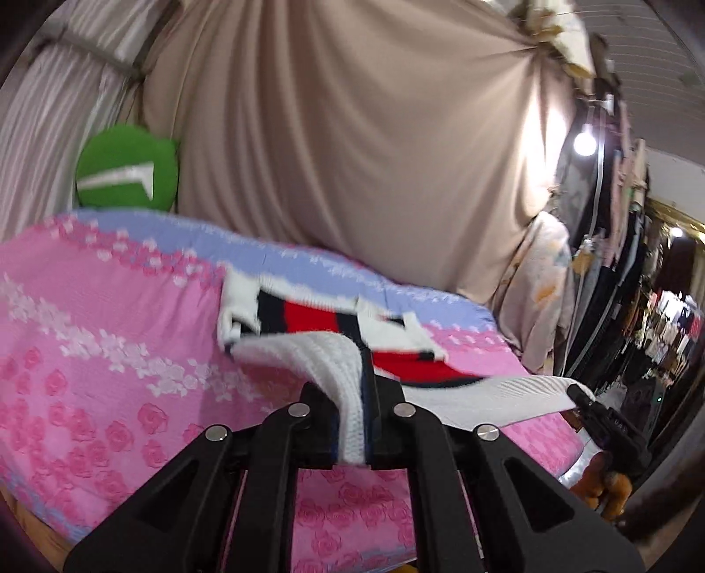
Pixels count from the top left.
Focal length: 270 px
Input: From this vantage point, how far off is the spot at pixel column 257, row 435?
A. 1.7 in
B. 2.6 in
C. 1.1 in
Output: B. 2.6 in
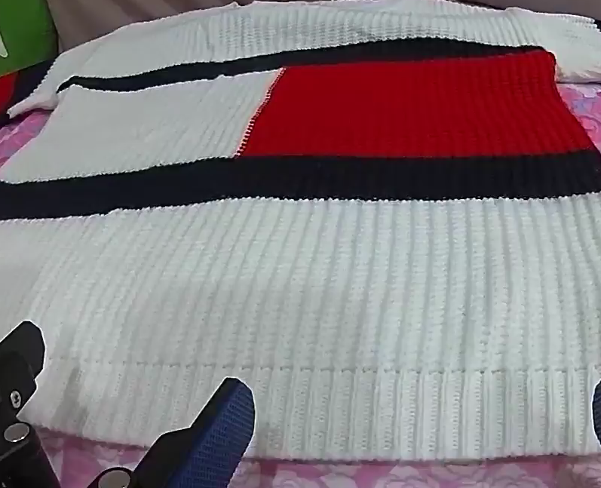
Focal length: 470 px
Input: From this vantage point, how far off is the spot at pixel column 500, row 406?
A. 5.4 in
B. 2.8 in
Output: A. 5.4 in
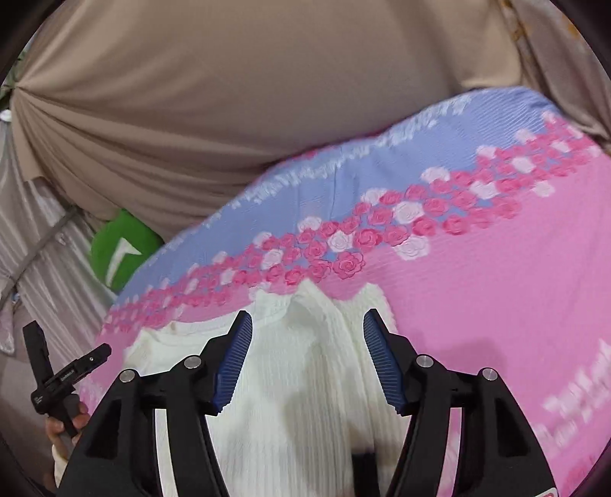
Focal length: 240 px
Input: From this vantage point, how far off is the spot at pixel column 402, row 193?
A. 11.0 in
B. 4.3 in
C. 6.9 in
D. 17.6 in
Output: A. 11.0 in
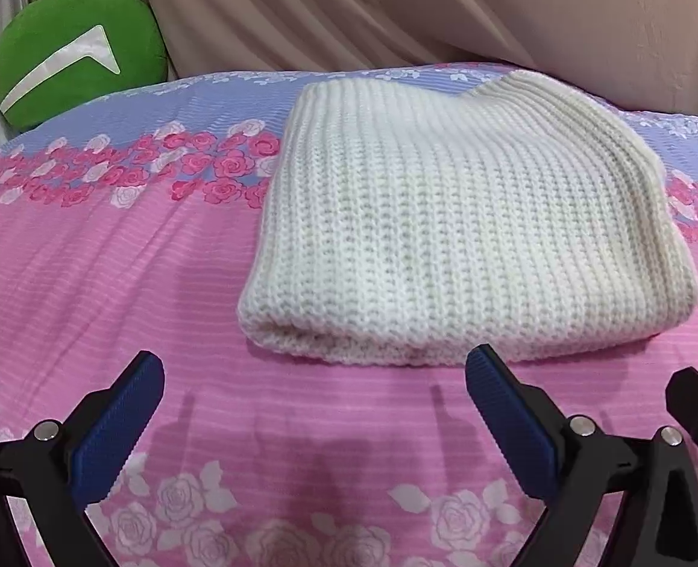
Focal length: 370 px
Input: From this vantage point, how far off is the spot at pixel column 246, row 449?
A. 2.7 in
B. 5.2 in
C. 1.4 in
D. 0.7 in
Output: B. 5.2 in
